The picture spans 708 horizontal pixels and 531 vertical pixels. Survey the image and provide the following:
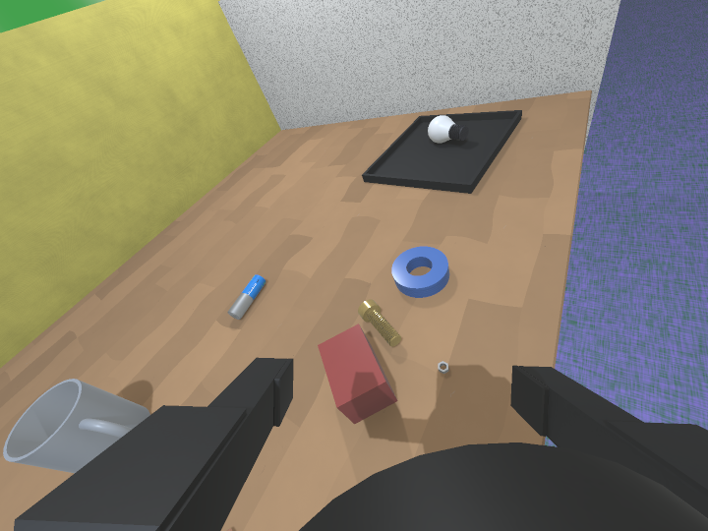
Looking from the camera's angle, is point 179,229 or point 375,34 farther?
point 179,229

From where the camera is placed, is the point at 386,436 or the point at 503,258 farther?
the point at 503,258

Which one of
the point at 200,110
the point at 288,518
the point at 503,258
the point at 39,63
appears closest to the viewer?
the point at 288,518

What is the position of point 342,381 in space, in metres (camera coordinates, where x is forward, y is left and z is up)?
(0.260, 0.010, -0.103)

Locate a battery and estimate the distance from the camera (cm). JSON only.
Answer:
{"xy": [247, 297], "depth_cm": 42.9}

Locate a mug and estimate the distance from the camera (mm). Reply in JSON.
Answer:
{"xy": [74, 431], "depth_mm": 282}

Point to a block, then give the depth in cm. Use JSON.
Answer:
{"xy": [355, 375], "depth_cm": 26.0}

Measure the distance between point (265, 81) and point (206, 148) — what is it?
0.926 ft

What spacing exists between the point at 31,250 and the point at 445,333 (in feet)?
2.50

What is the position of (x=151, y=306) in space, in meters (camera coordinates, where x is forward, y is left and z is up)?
(0.523, 0.364, -0.074)

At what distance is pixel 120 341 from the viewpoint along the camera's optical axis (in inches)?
19.00

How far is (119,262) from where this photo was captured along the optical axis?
0.67 metres

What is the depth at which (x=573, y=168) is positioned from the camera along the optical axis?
0.42m

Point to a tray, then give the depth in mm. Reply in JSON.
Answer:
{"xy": [445, 154], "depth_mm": 545}

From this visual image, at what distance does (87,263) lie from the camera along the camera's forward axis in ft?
2.05

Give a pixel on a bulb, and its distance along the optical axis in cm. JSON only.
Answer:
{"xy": [446, 130], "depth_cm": 53.9}

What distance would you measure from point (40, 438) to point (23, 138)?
0.54 m

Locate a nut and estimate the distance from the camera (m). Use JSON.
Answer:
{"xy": [442, 364], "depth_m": 0.287}

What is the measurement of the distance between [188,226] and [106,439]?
0.51m

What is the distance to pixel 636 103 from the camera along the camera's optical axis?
151.6 centimetres

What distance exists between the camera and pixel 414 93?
69.6cm

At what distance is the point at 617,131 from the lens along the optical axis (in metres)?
1.42

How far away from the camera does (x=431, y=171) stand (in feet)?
1.72
